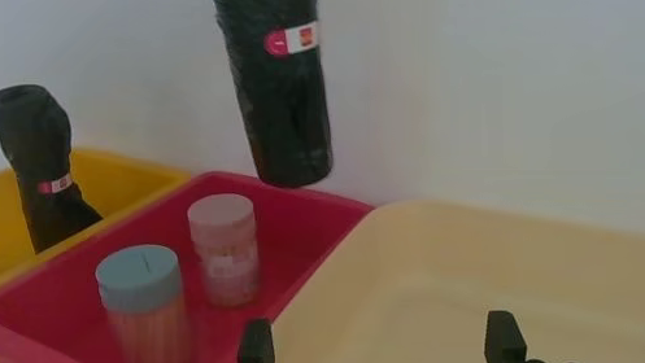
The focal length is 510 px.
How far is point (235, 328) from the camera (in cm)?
39.1
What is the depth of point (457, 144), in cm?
39.6
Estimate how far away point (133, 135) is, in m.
0.514
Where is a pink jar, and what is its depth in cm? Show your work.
Location: (222, 219)
Edges: (218, 194), (234, 305)
Size in the image = √((234 − 218)² + (305 − 194)²) = 112 px
True size ≈ 8.9 cm
Distance from the camera = focal length × true size ÷ size in the image = 510 × 8.9 ÷ 112 = 40.5 cm
